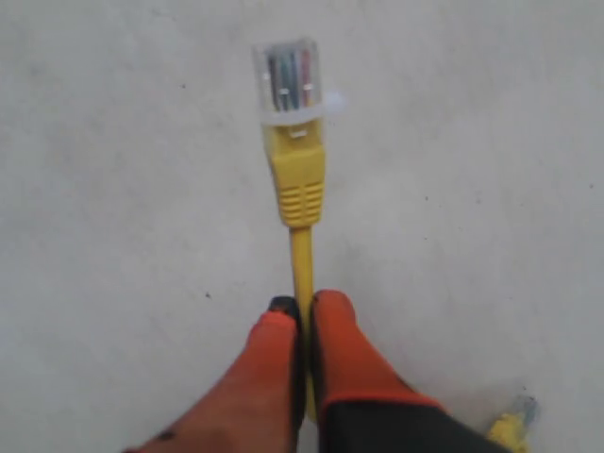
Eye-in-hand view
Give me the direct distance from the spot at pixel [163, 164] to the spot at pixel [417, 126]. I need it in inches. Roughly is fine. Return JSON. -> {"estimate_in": 4}
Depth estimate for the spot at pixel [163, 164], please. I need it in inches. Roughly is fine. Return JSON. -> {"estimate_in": 7}
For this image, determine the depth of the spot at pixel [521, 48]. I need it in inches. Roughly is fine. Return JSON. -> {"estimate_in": 8}
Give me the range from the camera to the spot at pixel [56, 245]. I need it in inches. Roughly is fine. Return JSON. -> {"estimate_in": 7}
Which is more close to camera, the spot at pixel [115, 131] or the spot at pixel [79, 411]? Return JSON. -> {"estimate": "spot at pixel [115, 131]"}
